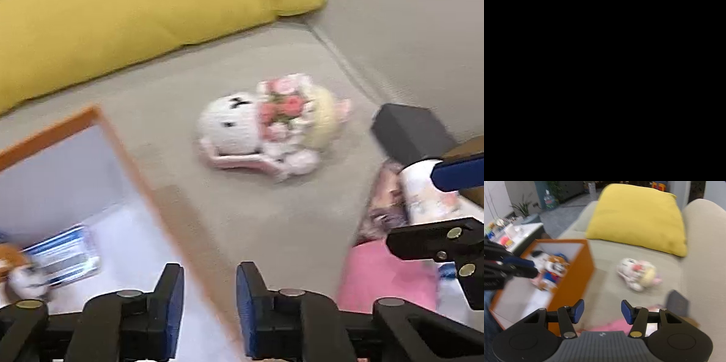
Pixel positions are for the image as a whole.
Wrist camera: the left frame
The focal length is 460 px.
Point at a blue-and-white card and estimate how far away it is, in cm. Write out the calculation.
Pixel: (67, 253)
Edges: (53, 235), (74, 282)
Size in pixels = √((74 − 53)² + (282 − 235)²) = 51 px
True size ≈ 3.8 cm
Distance from the camera = focal length × true size / size in pixels = 460 × 3.8 / 51 = 34.3 cm
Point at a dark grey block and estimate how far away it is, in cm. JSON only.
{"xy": [409, 131], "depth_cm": 38.6}
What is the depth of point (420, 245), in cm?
16.7
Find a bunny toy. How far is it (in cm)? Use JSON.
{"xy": [269, 128], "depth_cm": 36.1}
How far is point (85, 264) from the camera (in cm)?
33.0
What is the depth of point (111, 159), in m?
0.304
